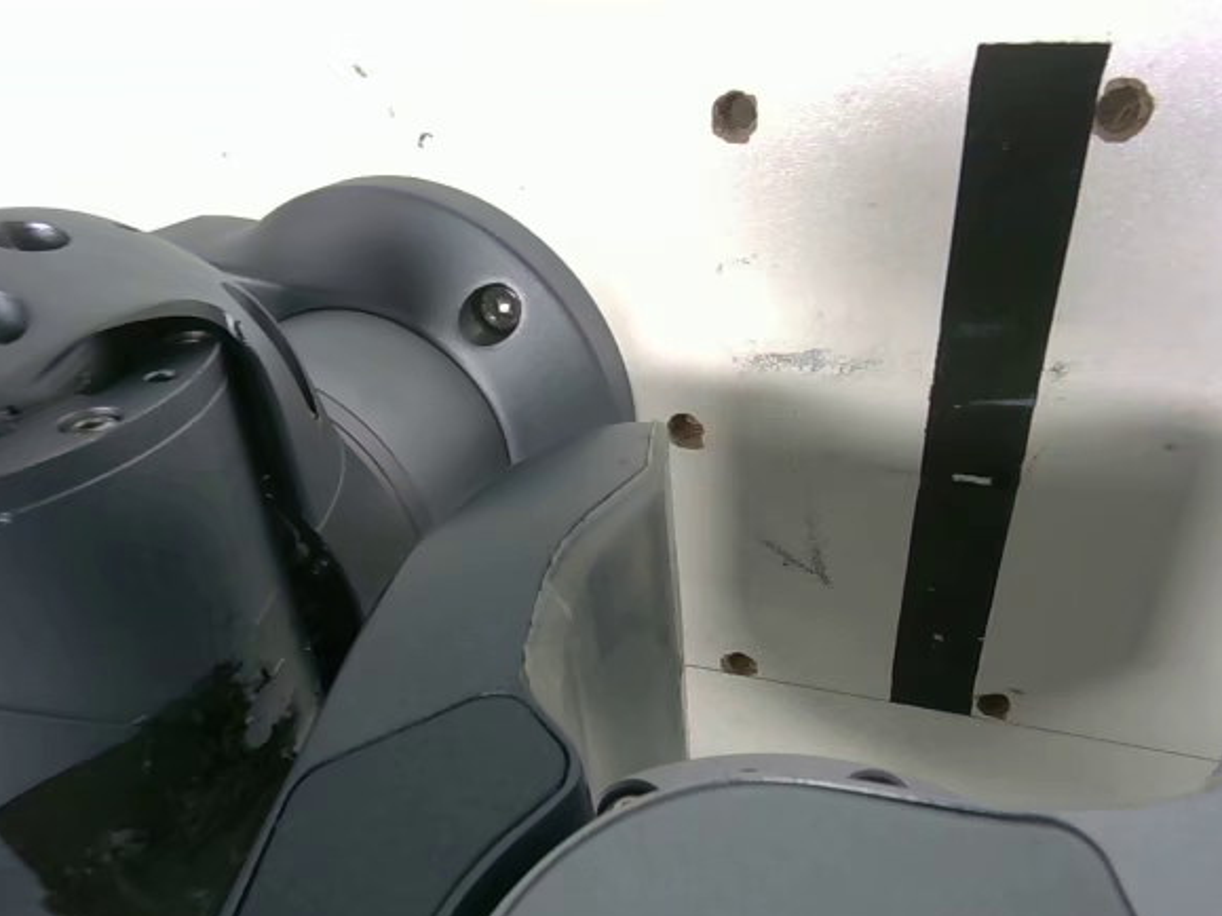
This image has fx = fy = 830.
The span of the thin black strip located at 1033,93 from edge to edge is 0.019 m.
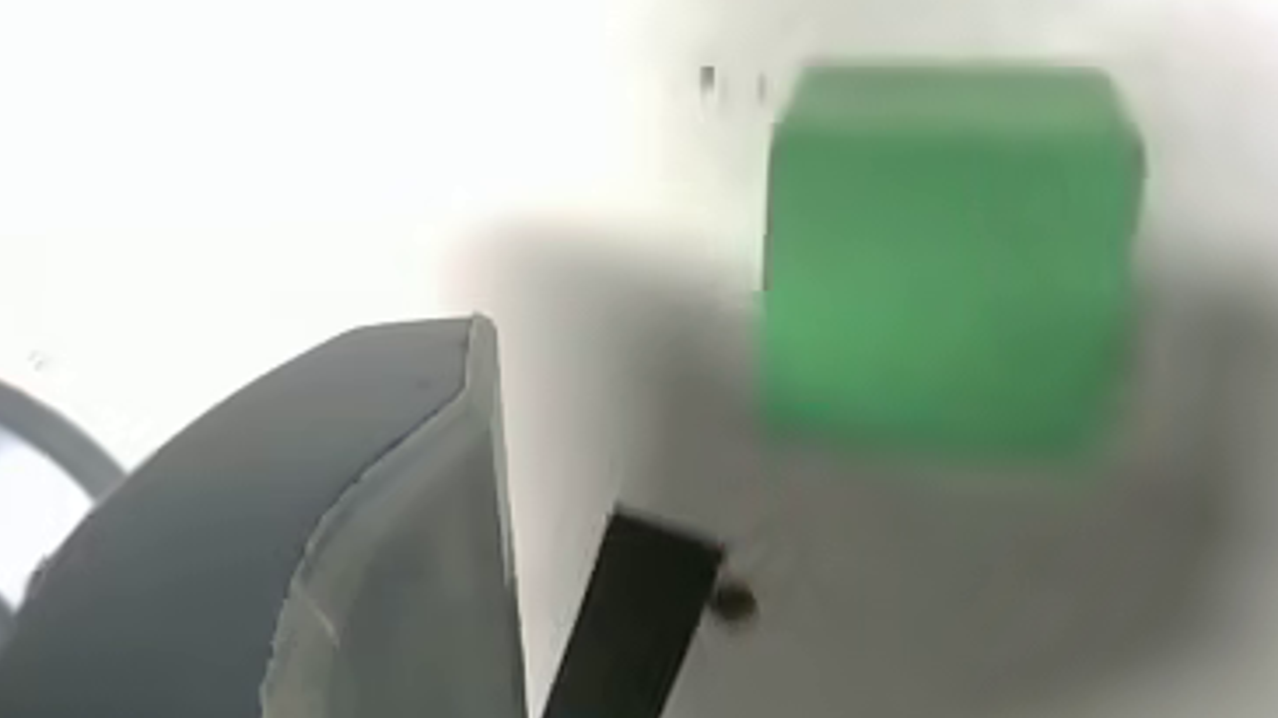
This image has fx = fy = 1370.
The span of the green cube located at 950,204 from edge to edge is 0.046 m.
